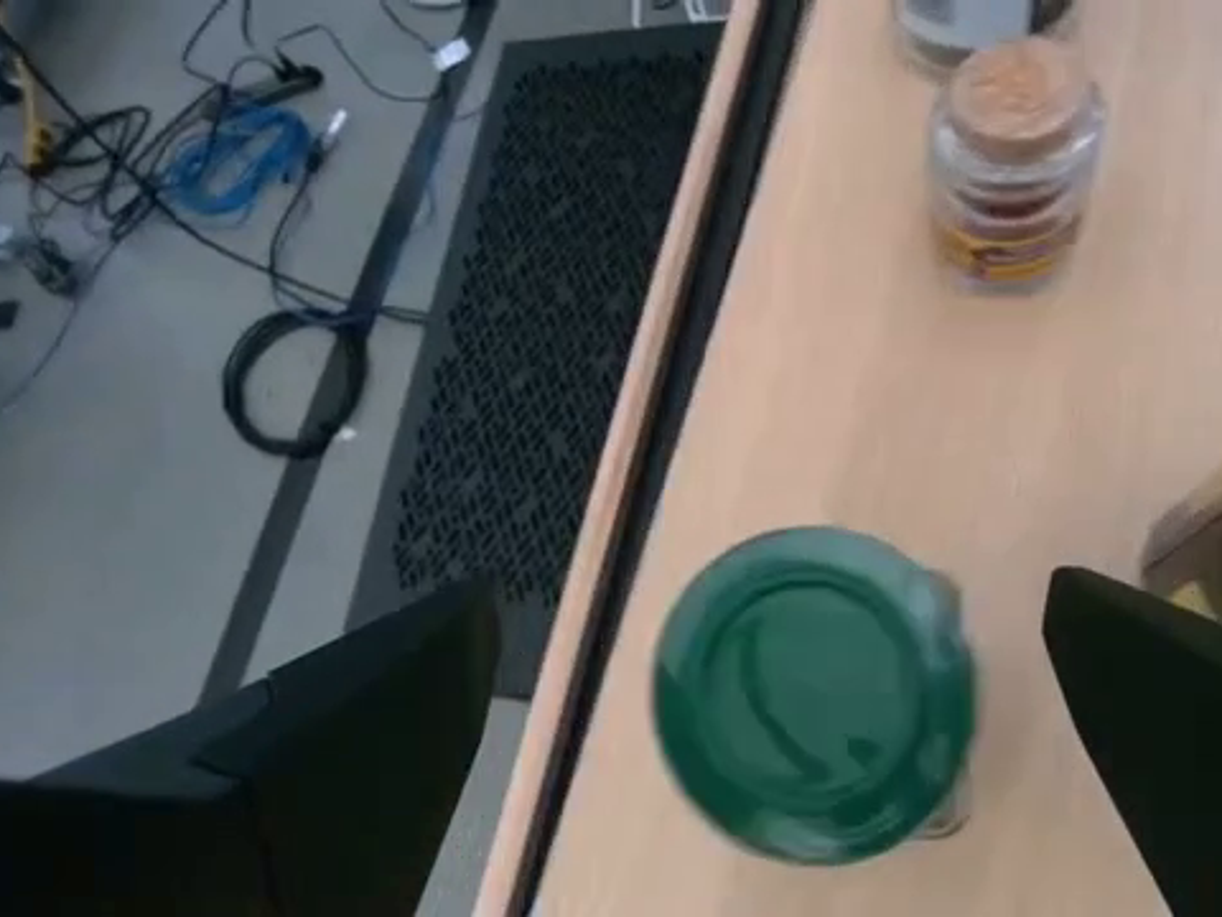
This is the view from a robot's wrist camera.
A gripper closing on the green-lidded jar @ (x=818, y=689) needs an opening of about 4.3 cm.
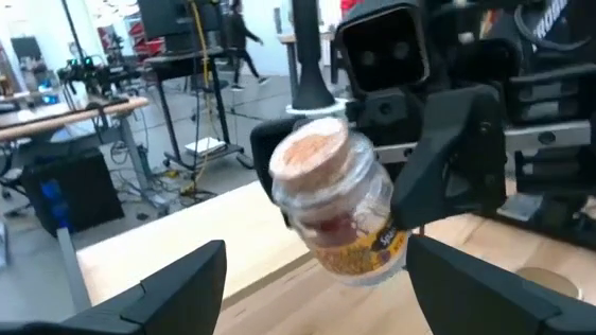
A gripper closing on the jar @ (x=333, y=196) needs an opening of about 4.0 cm.
